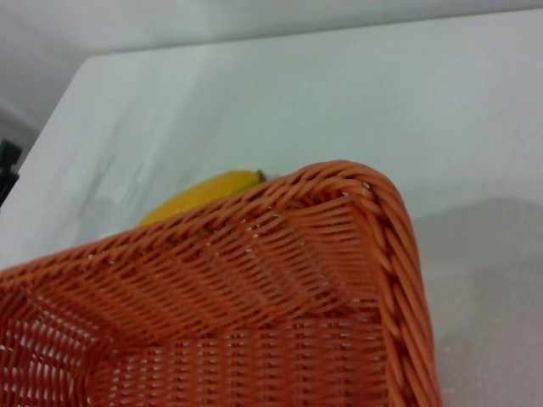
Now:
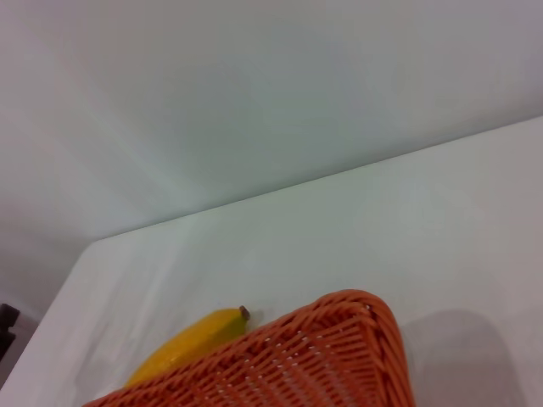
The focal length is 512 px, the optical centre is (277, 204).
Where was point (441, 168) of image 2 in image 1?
[507, 39]
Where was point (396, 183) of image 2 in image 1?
[449, 50]
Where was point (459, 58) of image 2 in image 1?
out of view
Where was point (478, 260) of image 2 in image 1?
[534, 158]
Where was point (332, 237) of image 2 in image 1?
[365, 106]
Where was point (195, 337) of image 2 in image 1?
[209, 197]
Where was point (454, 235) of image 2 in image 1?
[510, 124]
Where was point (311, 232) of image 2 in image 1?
[341, 96]
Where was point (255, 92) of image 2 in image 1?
out of view
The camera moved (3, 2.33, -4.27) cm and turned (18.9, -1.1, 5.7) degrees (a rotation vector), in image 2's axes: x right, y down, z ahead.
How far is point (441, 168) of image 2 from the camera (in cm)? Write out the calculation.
Same point in image 1: (507, 39)
Lens distortion: small
Corrected for the turn = (507, 39) rotated by (-18.9, 1.1, -5.7) degrees = (497, 191)
Parallax in x = 497 - 441 = 56 px
Pixels from centre = 497 - 277 = 220 px
Depth = (focal length * move right - pixels from centre * move ahead) / parallax = (512 * 3 - 220 * (-4.27)) / 56 = (1536 - (-939.4)) / 56 = 2475.4 / 56 = 44.2 cm
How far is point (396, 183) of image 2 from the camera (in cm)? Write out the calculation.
Same point in image 1: (449, 50)
Lens distortion: small
Corrected for the turn = (449, 50) rotated by (-18.9, 1.1, -5.7) degrees = (444, 207)
Parallax in x = 444 - 396 = 48 px
Pixels from centre = 444 - 277 = 167 px
Depth = (focal length * move right - pixels from centre * move ahead) / parallax = (512 * 3 - 167 * (-4.27)) / 48 = (1536 - (-713.09)) / 48 = 2249.09 / 48 = 46.9 cm
